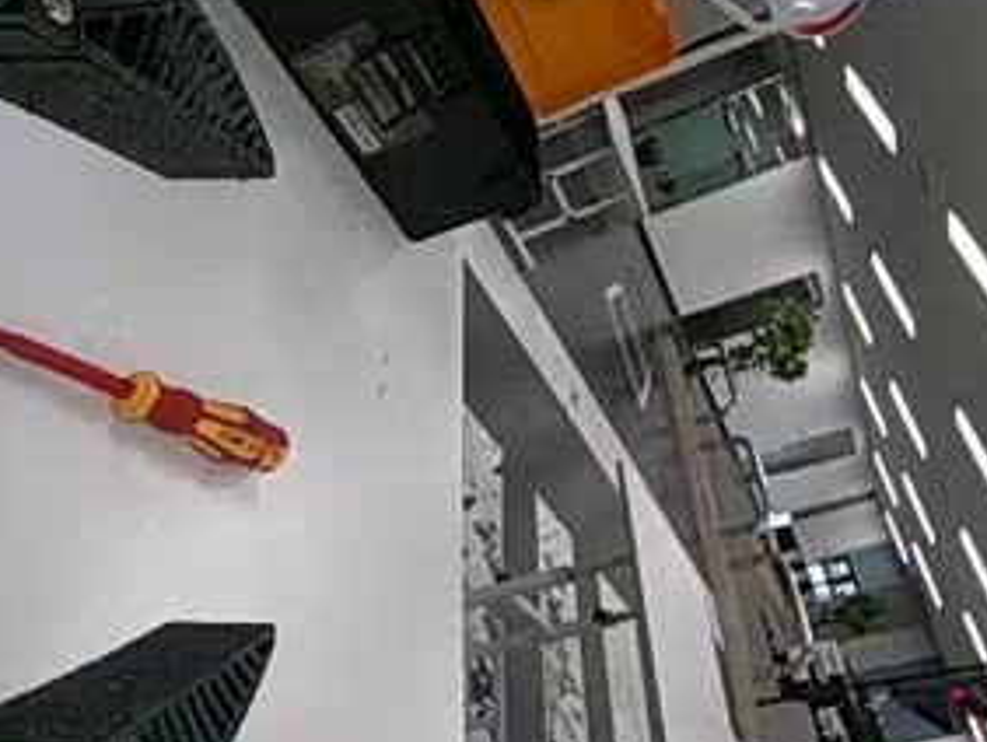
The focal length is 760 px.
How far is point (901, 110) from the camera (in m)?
6.018
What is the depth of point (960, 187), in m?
5.251
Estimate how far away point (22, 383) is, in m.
0.331
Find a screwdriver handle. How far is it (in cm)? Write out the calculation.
Location: (229, 435)
Edges: (124, 395), (285, 455)
Span in the image = √((285 - 124)² + (455 - 395)²) = 172 px
Actual span ≈ 9.5 cm
Depth = focal length · actual span / span in the image = 760 · 9.5 / 172 = 42.0 cm
